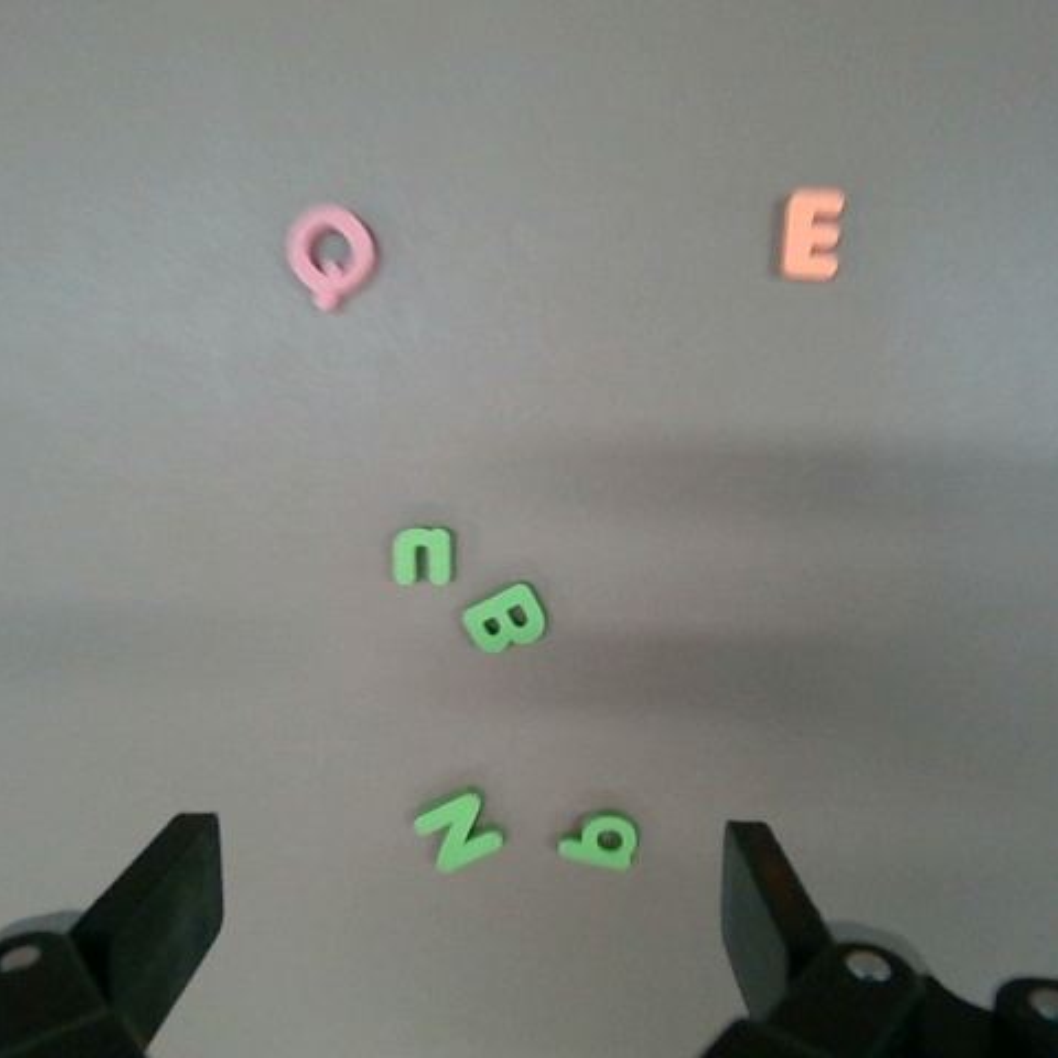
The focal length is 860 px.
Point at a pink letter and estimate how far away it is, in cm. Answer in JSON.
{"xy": [327, 281], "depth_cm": 34.2}
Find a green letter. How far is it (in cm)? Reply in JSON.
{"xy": [508, 618], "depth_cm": 36.3}
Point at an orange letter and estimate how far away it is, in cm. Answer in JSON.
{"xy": [812, 232], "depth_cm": 33.5}
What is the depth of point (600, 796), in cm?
38.5
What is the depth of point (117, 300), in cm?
35.2
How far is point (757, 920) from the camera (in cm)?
12.7
